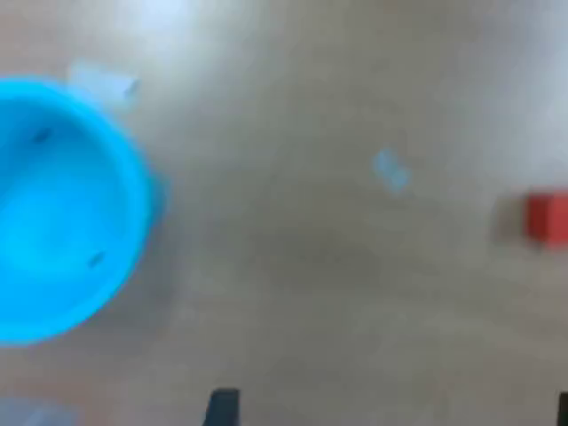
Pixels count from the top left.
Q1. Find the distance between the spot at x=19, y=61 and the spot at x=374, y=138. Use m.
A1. 0.188 meters

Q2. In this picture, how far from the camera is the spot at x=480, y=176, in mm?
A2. 301 millimeters

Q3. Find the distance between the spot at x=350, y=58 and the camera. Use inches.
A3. 11.4 inches

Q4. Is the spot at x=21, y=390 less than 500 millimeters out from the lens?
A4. yes

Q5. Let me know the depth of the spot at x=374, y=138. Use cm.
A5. 29.5 centimeters

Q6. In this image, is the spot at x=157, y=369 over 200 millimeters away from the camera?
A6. yes

